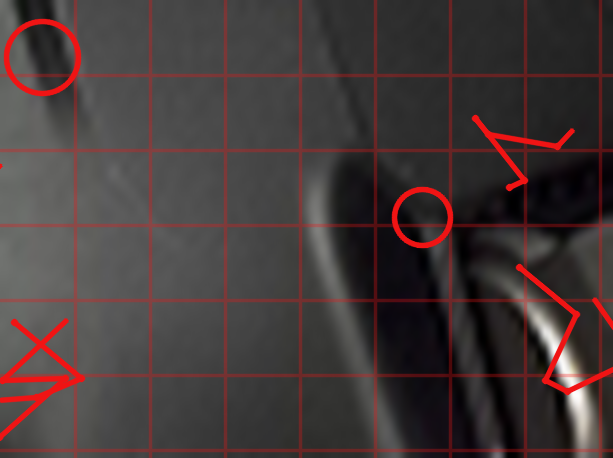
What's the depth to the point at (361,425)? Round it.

0.37 m

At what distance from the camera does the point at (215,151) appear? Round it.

0.38 m

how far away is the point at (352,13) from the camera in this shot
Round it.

0.45 m

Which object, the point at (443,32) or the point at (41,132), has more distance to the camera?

the point at (443,32)

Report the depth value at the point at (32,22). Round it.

0.37 m

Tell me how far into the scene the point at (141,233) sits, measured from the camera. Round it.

0.36 m

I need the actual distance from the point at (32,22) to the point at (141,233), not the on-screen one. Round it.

0.11 m

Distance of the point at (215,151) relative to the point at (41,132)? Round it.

0.08 m

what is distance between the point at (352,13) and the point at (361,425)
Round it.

0.22 m

